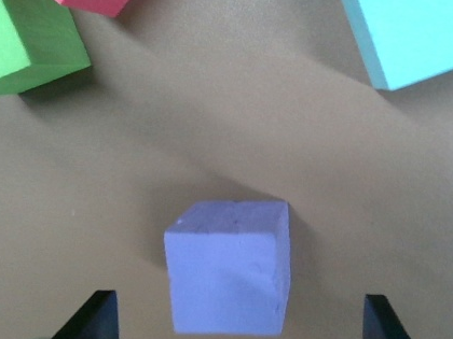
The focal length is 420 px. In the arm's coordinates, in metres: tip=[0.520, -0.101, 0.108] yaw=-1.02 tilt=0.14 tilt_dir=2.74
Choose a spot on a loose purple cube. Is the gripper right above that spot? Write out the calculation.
Loose purple cube: pixel (228, 266)
Where the gripper would land: (259, 259)
Offset right in the picture ≈ -0.017 m
Offset up in the picture ≈ -0.004 m
Picture right, in the arm's axes = (cos(yaw), sin(yaw)) = (cos(-1.02), sin(-1.02)) = (0.523, -0.852)
Picture up, in the arm's axes = (-sin(yaw), cos(yaw)) = (0.852, 0.523)
Move = offset right * picture right + offset up * picture up = -0.017 * (0.523, -0.852) + (-0.004) * (0.852, 0.523) = (-0.012, 0.012) m
Target = tip + move = (0.520, -0.101) + (-0.012, 0.012) = (0.508, -0.089) m
Length of the move = sqrt((-0.012)^2 + 0.012^2) = 0.017 m
Lined up (within 0.02 m)? 0.017 < 0.02, so yes
